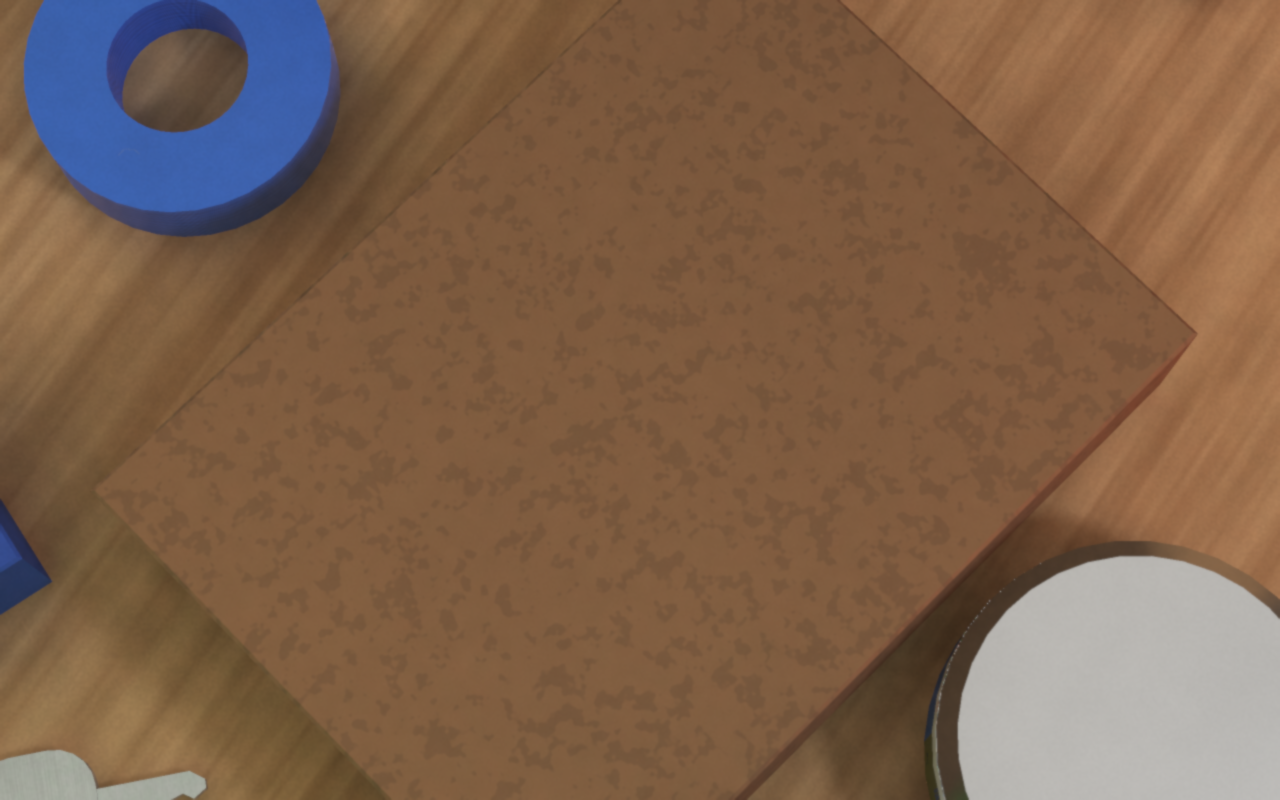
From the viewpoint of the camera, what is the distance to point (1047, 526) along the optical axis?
1.996 feet

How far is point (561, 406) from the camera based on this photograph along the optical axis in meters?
0.57

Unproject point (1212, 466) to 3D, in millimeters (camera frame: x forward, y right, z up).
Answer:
(611, 128, -15)

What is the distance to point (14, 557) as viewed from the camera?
57.7 cm

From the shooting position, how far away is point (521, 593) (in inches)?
21.96

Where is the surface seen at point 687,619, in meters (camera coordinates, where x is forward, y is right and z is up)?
(0.556, 0.010, -0.045)

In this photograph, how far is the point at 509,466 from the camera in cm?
56.4

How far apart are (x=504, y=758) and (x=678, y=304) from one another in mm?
101

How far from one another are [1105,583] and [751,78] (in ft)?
0.43

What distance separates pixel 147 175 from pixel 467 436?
10.3 cm

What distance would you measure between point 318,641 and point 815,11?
171mm

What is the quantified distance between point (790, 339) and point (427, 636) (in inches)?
3.83

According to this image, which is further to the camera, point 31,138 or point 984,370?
point 31,138

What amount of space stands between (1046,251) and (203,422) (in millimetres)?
180

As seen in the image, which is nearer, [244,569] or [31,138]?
[244,569]

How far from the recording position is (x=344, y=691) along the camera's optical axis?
1.816 ft

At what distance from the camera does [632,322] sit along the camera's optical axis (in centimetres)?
57.1

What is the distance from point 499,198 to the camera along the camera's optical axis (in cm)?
57.7

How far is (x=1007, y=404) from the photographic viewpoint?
56.6cm

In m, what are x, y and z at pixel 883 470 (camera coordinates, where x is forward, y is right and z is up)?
(0.563, 0.050, -0.015)
